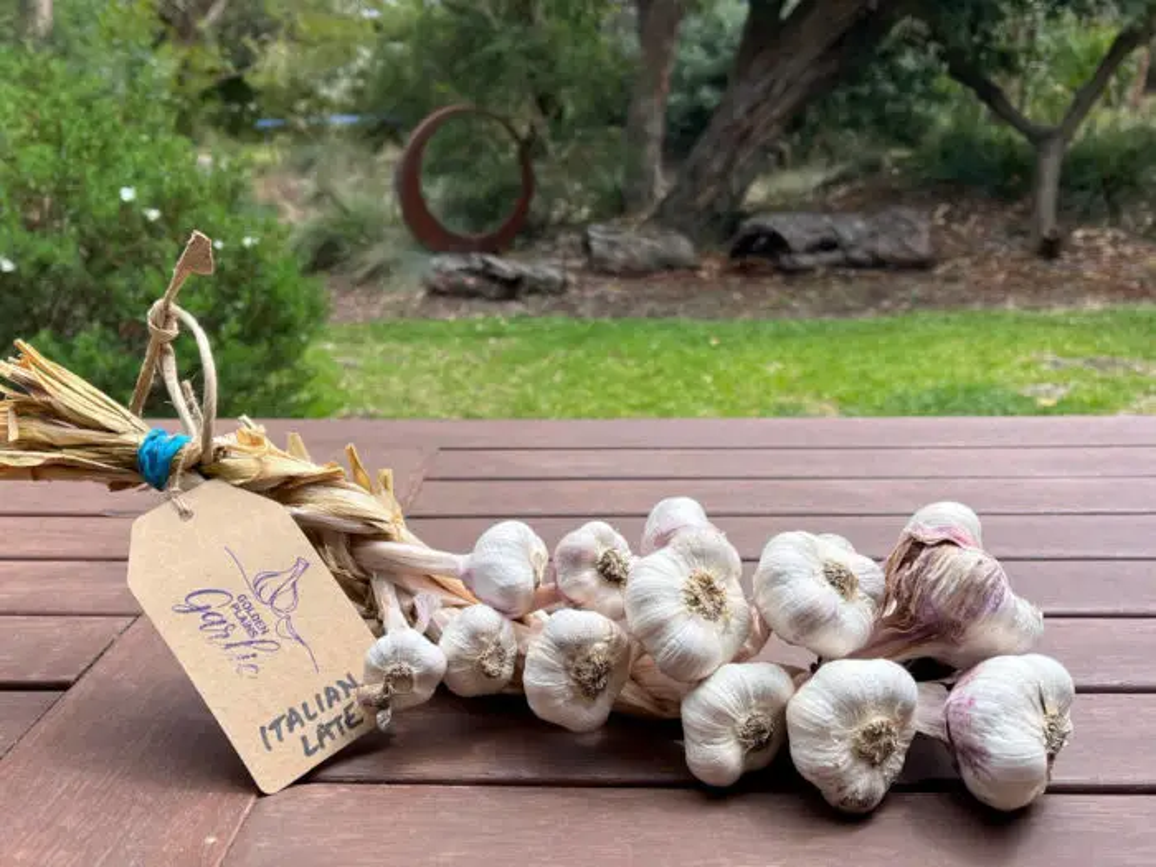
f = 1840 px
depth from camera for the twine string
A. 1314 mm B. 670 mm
B
